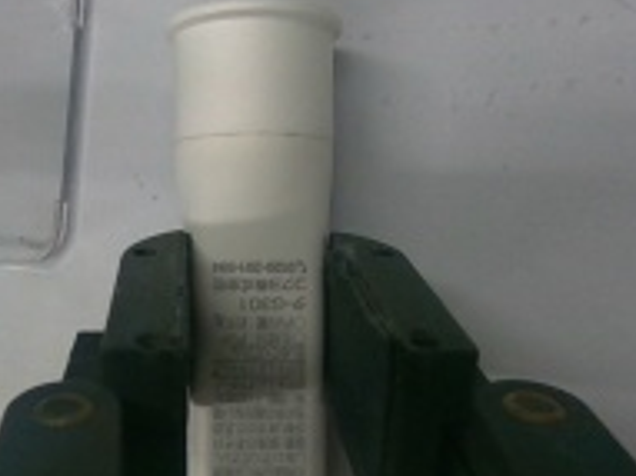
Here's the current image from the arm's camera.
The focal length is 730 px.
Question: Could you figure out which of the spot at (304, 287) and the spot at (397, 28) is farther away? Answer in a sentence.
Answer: Between the spot at (304, 287) and the spot at (397, 28), the one lying at greater depth is the spot at (397, 28).

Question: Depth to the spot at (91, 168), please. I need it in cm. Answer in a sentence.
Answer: The spot at (91, 168) sits 13.4 cm from the camera.

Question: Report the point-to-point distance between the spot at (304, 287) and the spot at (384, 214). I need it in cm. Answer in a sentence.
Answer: The straight-line distance between the spot at (304, 287) and the spot at (384, 214) is 2.8 cm.

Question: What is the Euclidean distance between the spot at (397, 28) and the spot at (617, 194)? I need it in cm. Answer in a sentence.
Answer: The straight-line distance between the spot at (397, 28) and the spot at (617, 194) is 3.9 cm.

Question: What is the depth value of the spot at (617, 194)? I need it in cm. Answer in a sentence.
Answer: Relative to the camera, the spot at (617, 194) sits at a depth of 10.4 cm.

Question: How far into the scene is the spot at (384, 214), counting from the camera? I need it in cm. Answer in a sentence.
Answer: The estimated depth of the spot at (384, 214) from the camera is 11.5 cm.

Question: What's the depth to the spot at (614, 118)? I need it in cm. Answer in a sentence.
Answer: The depth of the spot at (614, 118) is 10.4 cm.

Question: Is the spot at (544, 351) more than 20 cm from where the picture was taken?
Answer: no

